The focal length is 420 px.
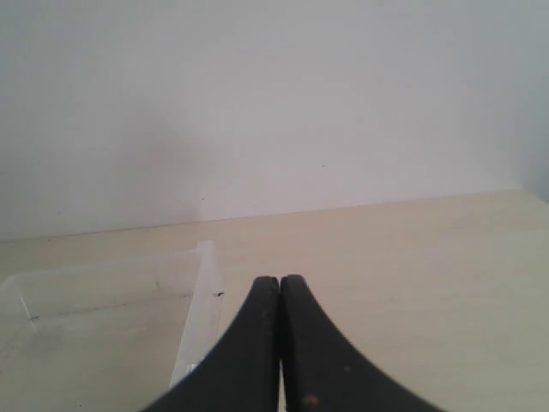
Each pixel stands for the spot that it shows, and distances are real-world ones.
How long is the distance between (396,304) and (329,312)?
75 mm

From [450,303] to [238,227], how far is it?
34.2 centimetres

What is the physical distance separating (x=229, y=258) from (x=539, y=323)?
0.373m

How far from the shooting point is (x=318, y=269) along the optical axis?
1.807ft

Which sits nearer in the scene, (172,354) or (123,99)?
(172,354)

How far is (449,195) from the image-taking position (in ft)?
2.346

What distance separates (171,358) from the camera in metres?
0.427

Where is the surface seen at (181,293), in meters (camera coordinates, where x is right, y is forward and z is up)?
(-0.110, 0.506, -0.123)

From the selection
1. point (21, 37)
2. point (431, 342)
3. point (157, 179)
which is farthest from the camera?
point (157, 179)

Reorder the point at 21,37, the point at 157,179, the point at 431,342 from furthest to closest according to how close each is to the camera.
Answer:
the point at 157,179, the point at 21,37, the point at 431,342

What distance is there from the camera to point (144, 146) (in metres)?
0.657

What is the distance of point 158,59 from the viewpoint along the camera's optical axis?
593mm

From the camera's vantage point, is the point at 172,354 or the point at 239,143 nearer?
the point at 172,354

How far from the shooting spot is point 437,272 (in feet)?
1.698

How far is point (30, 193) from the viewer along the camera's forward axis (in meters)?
0.692

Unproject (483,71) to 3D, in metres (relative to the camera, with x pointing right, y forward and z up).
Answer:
(0.302, 0.613, 0.170)

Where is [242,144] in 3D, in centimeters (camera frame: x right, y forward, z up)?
(-4.8, 65.9, 7.1)

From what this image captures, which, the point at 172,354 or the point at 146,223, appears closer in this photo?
the point at 172,354

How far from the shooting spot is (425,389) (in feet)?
1.187

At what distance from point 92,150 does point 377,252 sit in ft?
1.489

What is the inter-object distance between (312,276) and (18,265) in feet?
1.479

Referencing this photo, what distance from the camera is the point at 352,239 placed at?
617mm

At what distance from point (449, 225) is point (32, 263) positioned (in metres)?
0.631
